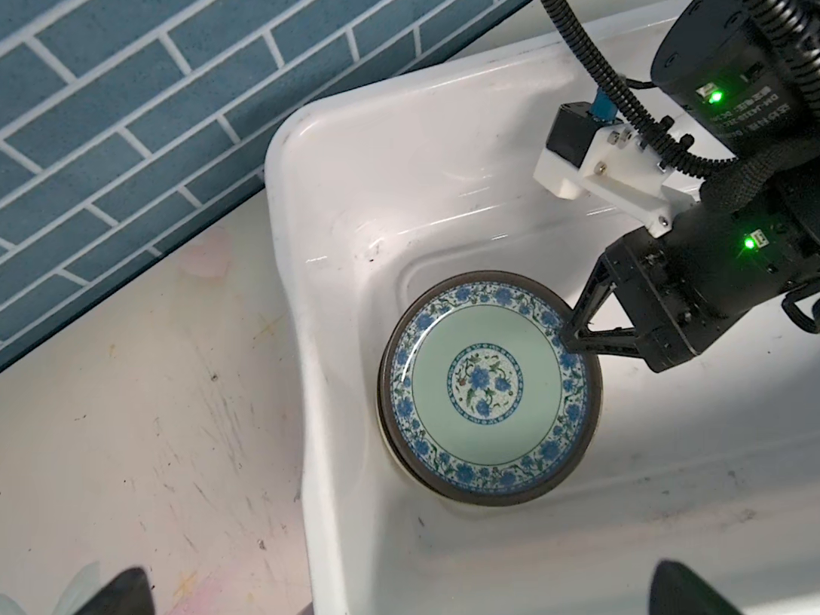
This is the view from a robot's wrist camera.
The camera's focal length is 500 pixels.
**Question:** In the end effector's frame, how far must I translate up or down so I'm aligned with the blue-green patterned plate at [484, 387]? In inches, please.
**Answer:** Down: 5.4 inches.

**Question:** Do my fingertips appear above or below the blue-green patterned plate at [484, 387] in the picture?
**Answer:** Below.

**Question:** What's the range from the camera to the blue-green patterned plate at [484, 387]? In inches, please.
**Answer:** Approx. 14.7 inches.

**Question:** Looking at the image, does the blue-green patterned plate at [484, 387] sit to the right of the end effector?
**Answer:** Yep.

